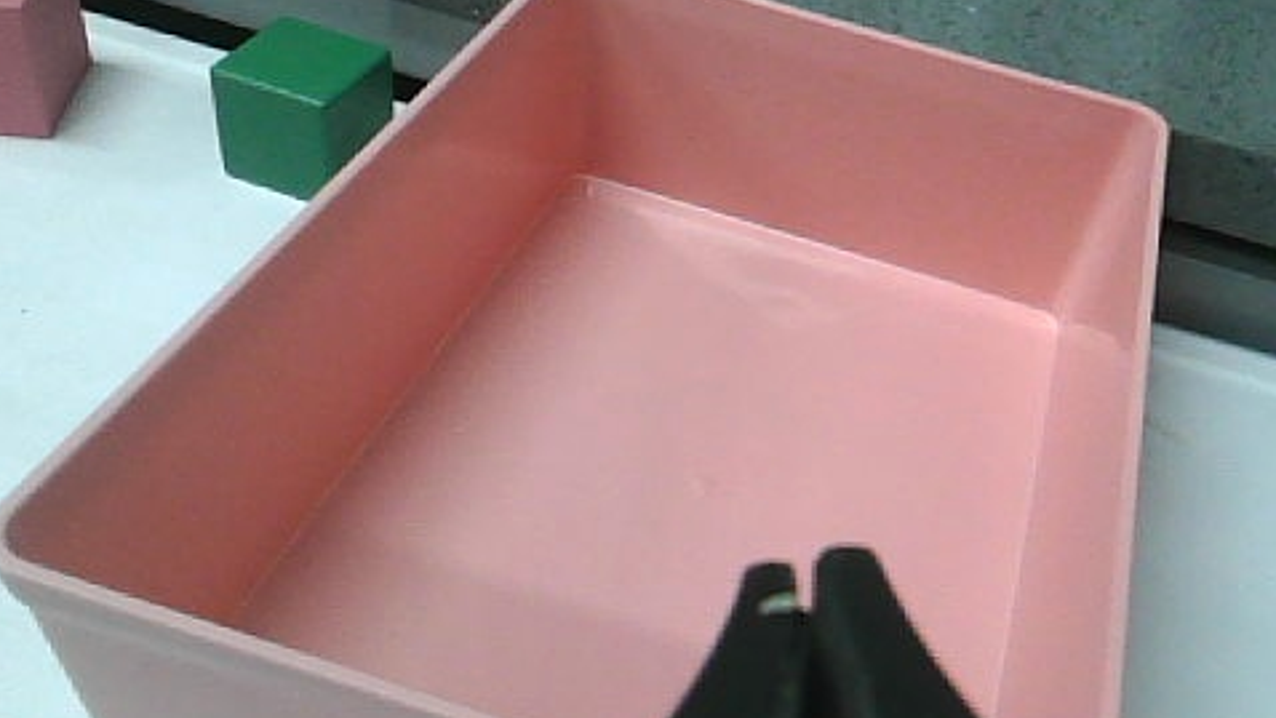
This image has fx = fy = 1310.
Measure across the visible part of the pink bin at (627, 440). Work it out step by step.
True span ≈ 24.9 cm
Edge pixels: (114, 398), (1136, 483)
Apparent span = √((1136 - 114)² + (483 - 398)²) = 1026 px
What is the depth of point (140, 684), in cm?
29.0
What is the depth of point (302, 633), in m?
0.374
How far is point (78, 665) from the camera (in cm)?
29.2
